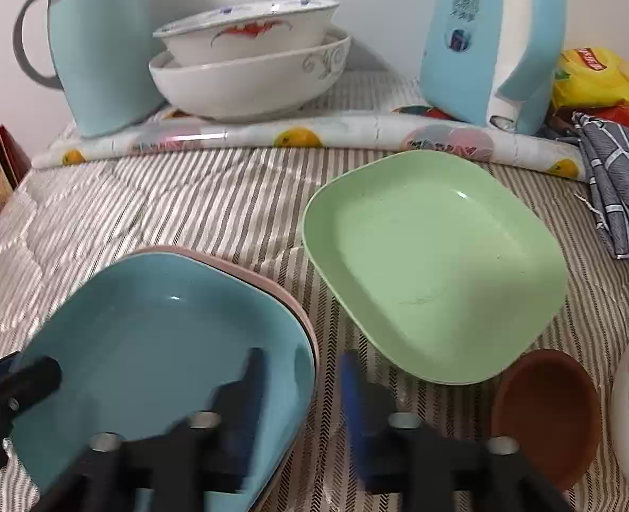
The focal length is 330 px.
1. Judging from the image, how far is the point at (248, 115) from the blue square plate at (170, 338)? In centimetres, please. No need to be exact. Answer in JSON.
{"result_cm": 19}
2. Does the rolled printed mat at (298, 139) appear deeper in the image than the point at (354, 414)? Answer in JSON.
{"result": true}
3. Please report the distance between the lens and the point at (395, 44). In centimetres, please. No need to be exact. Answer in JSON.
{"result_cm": 35}
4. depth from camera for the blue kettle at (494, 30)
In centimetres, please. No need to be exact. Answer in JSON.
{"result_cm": 20}
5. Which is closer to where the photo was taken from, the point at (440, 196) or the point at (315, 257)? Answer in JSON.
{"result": "point at (315, 257)"}
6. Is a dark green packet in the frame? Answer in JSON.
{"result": false}
